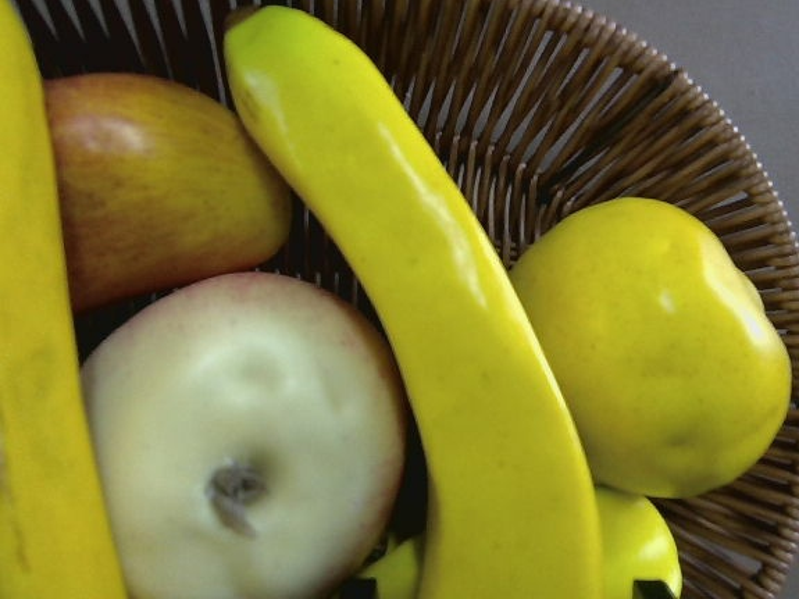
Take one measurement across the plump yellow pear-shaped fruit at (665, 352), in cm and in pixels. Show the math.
Actual span: about 7.3 cm
Opposite edges: (601, 202), (721, 484)
Apparent span = sqrt((721 - 601)^2 + (484 - 202)^2) = 306 px
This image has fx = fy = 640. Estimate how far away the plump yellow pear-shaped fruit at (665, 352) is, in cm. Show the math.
Distance from the camera = focal length * actual span / apparent span = 640 * 7.3 / 306 = 15.3 cm
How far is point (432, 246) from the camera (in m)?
0.127
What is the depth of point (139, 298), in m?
0.156
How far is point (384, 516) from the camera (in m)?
0.139
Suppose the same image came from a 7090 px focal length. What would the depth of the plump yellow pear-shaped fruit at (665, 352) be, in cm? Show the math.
Distance from the camera = focal length * actual span / apparent span = 7090 * 7.3 / 306 = 169.1 cm
